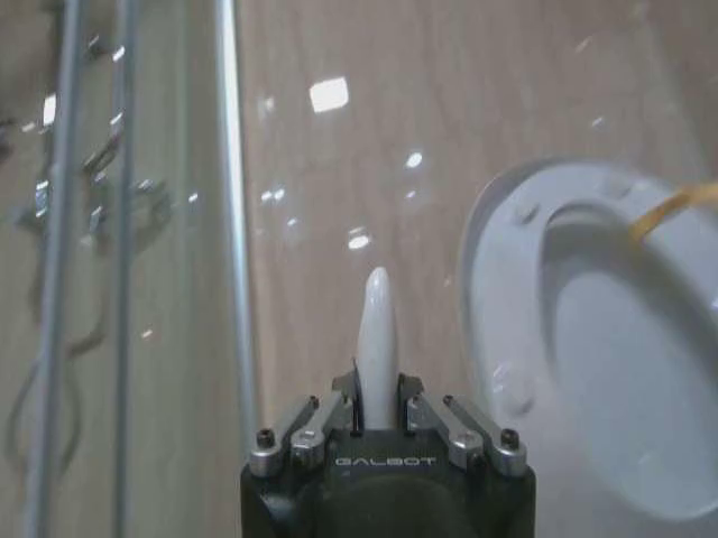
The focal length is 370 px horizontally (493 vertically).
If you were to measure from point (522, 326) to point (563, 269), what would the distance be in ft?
0.414

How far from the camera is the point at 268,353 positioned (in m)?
0.821

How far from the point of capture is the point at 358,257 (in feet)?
2.776

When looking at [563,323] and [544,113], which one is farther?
[544,113]

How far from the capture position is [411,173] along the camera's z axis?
88.6cm

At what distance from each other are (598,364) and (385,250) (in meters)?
0.468

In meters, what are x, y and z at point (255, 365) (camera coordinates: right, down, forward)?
(-0.234, 0.144, 0.802)

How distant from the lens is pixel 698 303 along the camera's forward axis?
42.7 cm

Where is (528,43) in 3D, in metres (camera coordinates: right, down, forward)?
(0.449, -0.475, 0.953)

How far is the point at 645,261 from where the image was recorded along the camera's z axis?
464 millimetres

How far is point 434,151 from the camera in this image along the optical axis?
89.2 centimetres

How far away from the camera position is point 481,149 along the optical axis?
0.878 meters

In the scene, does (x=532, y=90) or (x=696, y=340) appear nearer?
(x=696, y=340)

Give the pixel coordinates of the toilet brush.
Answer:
[376,342]

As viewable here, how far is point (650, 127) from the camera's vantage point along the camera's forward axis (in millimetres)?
841

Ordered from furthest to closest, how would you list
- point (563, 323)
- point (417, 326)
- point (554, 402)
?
point (417, 326) > point (563, 323) > point (554, 402)

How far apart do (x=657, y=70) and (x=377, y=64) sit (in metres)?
0.683

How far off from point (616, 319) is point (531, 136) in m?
0.491
